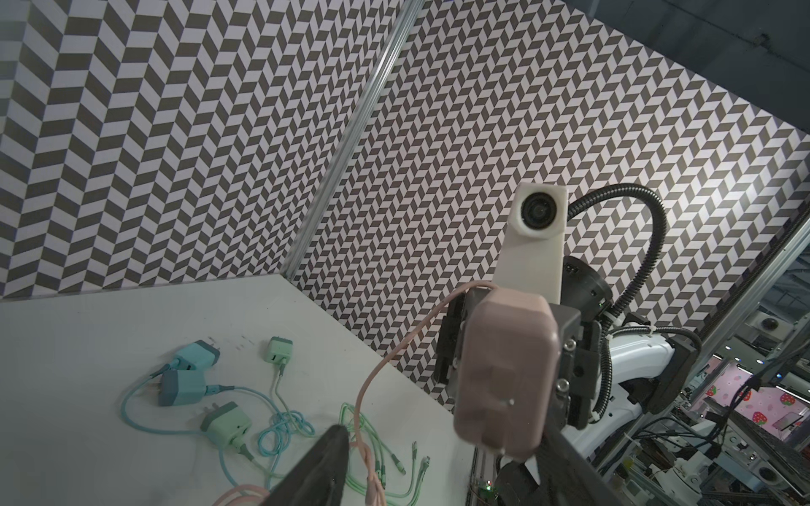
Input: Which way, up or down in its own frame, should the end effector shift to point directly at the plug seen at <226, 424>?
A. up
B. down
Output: B
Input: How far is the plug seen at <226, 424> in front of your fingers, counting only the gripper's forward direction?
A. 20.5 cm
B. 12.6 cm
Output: A
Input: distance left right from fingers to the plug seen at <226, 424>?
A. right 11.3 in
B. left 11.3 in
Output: B
